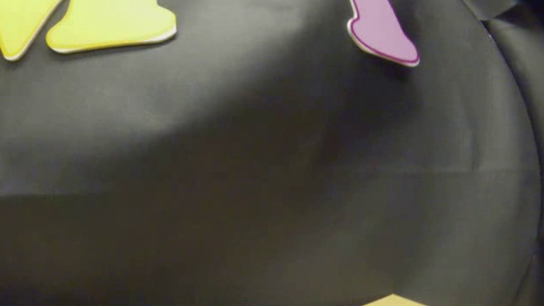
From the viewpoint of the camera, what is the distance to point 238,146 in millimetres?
269

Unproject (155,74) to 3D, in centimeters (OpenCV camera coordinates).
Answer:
(-10.6, -9.1, 24.5)

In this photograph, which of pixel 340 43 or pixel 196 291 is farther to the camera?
pixel 340 43

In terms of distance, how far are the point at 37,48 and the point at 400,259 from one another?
0.557 m

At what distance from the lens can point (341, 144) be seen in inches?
12.50

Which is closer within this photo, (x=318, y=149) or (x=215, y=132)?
(x=215, y=132)

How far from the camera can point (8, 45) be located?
0.187 meters

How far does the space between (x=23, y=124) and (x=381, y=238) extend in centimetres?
44.6

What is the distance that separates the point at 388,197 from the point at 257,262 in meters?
0.196

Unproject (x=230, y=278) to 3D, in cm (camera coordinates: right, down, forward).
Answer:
(-3.6, 14.8, 26.3)

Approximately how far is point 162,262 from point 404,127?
0.359 metres

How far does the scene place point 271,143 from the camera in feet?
0.931

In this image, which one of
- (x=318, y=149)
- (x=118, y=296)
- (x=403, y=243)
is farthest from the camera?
(x=403, y=243)

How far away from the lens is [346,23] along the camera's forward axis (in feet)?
1.079

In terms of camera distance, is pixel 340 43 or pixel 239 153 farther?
pixel 340 43

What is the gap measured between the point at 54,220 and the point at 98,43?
0.702 feet

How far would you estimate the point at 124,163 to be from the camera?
22.3 cm

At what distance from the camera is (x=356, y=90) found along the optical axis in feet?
1.078

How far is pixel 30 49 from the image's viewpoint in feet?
0.659

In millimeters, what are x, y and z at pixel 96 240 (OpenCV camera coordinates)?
(-159, 91, 208)

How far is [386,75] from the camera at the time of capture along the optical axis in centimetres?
34.9

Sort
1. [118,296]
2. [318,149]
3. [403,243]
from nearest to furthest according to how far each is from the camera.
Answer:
[118,296] < [318,149] < [403,243]

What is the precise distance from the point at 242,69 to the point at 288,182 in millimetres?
139
